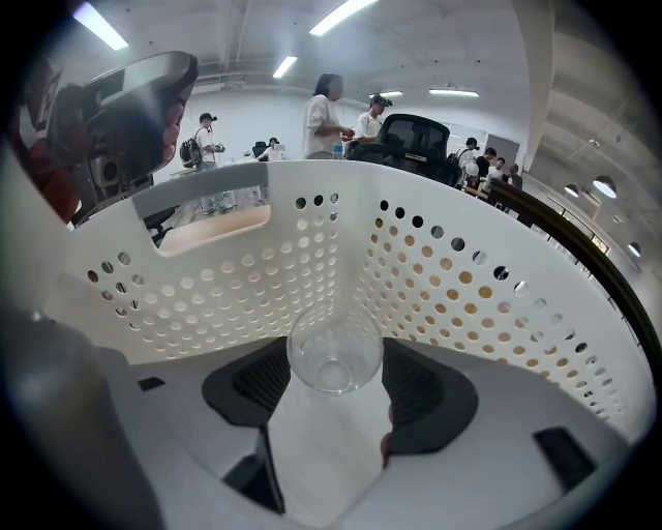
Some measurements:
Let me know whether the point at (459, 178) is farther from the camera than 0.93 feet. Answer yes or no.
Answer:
Yes.
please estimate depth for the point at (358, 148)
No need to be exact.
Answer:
Depth: 2 feet.
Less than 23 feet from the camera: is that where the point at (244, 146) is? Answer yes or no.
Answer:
Yes.
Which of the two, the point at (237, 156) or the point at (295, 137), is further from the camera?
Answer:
The point at (295, 137) is the more distant one.
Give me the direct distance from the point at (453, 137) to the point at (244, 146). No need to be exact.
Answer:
20 feet
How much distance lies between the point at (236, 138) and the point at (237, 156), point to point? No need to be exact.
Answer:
Close to 2 feet.
